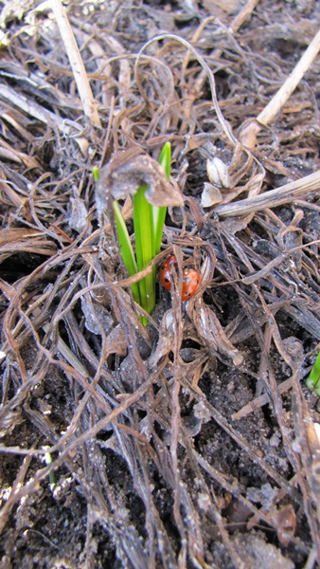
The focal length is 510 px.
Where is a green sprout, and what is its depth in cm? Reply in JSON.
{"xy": [142, 237], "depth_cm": 9.4}
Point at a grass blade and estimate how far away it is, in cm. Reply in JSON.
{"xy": [144, 246], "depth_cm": 9.6}
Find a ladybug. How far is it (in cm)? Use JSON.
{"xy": [186, 278], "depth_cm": 10.1}
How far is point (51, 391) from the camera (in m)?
0.11
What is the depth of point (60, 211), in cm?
13.2
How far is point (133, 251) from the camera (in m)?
0.10
